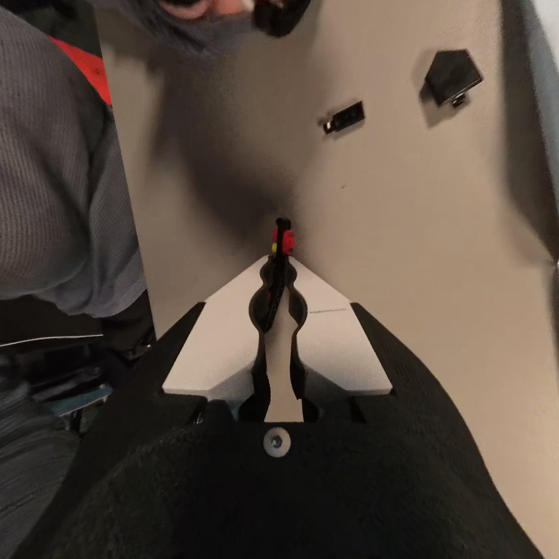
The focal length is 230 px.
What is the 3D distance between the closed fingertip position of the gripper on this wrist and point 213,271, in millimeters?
74

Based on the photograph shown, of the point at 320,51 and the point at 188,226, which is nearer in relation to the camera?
the point at 320,51

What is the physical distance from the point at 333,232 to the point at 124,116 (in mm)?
251

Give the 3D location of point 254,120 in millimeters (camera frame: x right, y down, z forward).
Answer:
(-17, -109, 161)

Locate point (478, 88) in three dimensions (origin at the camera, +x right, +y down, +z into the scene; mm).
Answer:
(86, -83, 101)

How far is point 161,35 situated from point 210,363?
205mm

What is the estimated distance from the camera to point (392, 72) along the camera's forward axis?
0.384 ft

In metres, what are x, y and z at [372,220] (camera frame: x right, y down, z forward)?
(0.052, -0.033, 0.130)

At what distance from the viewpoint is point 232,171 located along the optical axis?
0.577 ft

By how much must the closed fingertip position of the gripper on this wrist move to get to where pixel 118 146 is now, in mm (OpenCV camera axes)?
(-201, -153, 139)

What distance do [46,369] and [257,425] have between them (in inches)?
60.53

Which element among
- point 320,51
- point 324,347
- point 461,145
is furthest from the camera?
point 320,51

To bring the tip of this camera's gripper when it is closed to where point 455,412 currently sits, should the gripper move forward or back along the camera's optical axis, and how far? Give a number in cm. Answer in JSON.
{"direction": "back", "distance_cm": 9.4}

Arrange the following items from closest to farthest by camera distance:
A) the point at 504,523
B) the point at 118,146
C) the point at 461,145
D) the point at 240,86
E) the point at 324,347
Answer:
the point at 504,523 < the point at 324,347 < the point at 461,145 < the point at 240,86 < the point at 118,146

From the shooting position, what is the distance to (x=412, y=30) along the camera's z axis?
0.110 m

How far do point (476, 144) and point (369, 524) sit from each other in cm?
14.0

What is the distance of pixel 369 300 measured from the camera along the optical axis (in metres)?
0.137

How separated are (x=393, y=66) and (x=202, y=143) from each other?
0.138m

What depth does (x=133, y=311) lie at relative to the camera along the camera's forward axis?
1.344 ft

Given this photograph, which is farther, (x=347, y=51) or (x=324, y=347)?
(x=347, y=51)

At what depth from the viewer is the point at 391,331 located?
0.435ft

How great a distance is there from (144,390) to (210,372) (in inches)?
0.69

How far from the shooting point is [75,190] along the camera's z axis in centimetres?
26.4

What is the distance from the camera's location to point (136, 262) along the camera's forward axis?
0.337 m

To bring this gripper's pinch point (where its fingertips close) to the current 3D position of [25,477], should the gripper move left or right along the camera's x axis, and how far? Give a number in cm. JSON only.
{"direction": "left", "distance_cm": 20.1}

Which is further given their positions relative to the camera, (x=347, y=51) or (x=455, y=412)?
(x=347, y=51)

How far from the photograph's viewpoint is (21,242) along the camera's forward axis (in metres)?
0.233
